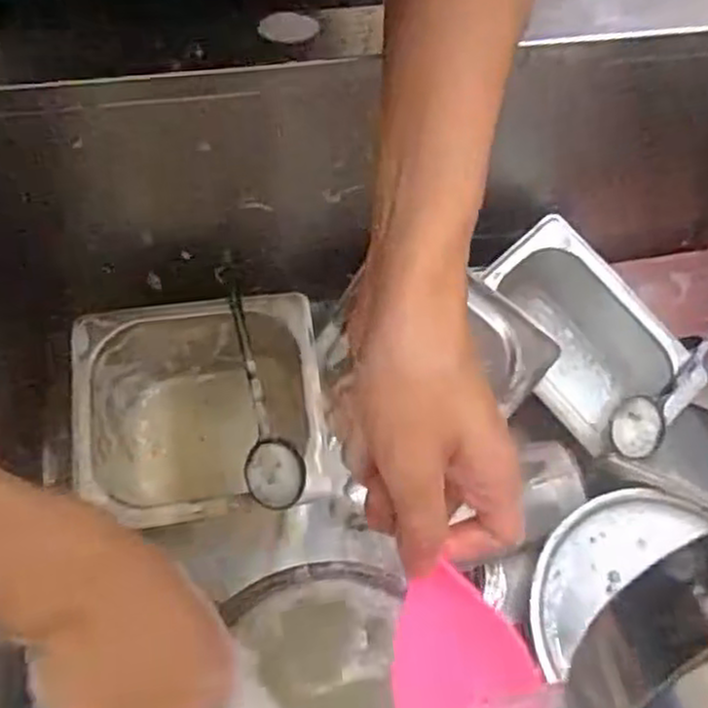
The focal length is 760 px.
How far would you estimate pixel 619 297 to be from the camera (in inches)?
23.37

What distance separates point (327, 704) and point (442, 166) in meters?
0.395

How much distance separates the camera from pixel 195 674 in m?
0.369

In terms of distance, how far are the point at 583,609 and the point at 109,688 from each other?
1.106ft

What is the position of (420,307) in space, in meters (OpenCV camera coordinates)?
(0.028, -0.020, 0.316)

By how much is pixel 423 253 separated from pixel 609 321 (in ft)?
1.195

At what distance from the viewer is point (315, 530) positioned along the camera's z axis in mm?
631

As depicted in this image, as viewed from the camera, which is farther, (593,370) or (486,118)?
(593,370)

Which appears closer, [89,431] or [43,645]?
[43,645]

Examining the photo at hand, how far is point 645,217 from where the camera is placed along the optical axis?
0.744 meters

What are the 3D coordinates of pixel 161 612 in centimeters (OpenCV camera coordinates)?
(-9.0, 12.0, 37.1)

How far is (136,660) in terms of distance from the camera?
357 millimetres

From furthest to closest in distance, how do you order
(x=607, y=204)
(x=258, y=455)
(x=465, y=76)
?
(x=607, y=204) → (x=258, y=455) → (x=465, y=76)

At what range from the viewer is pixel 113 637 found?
1.165 feet

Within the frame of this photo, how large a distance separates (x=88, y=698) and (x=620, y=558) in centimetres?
37.4

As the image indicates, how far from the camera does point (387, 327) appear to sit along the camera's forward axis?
0.318 metres

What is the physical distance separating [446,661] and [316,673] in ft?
0.749

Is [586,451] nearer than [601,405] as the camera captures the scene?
Yes

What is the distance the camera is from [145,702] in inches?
13.91

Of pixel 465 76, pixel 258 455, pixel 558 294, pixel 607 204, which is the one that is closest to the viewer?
pixel 465 76

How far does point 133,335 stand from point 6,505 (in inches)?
10.90

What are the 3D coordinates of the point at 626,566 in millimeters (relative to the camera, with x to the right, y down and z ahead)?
(198, 154, 553)

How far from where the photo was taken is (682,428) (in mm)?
607
